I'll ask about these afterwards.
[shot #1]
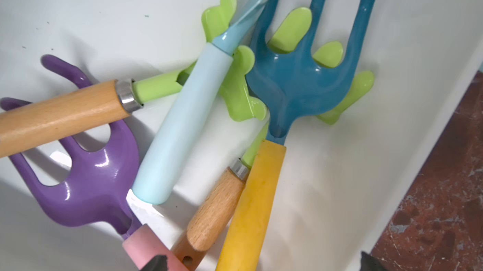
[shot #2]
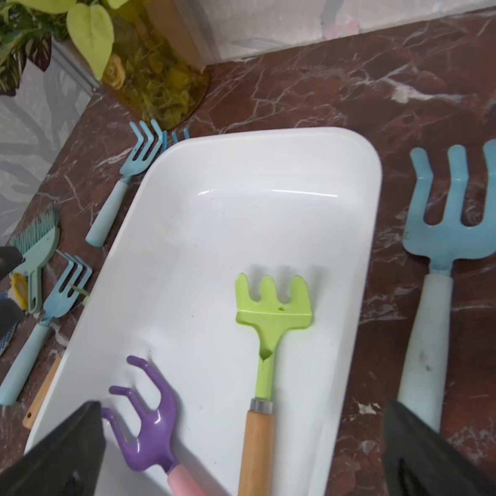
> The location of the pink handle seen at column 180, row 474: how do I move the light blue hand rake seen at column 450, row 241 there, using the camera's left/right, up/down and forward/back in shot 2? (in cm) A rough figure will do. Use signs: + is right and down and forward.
[-22, 18, 1]
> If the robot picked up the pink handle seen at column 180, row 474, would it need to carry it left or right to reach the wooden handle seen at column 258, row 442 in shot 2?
right
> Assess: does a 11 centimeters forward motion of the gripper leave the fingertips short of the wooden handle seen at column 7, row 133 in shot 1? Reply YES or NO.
NO
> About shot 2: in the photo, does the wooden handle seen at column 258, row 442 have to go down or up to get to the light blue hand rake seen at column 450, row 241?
up
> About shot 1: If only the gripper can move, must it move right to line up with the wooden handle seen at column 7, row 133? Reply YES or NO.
NO
